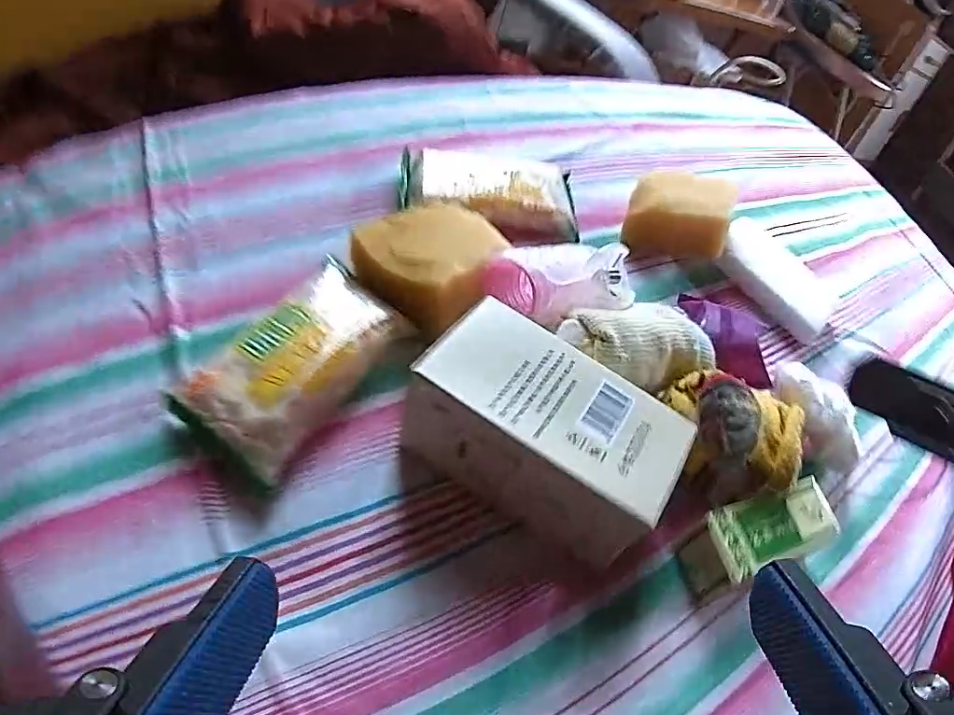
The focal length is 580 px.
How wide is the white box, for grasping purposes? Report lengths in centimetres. 6.7
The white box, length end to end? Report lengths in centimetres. 9.7
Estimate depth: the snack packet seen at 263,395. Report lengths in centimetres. 20.4
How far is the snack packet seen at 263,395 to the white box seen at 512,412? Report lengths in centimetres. 9.5
